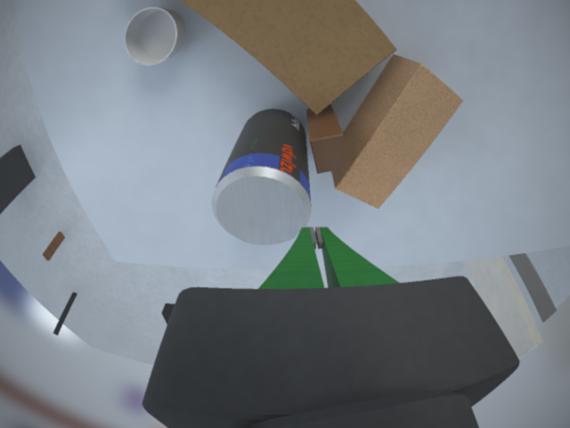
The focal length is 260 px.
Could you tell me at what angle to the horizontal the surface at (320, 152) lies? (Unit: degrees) 0
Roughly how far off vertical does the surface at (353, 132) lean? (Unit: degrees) 0
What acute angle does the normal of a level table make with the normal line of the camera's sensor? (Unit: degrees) 40
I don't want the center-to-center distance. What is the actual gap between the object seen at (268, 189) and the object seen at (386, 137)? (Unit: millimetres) 27
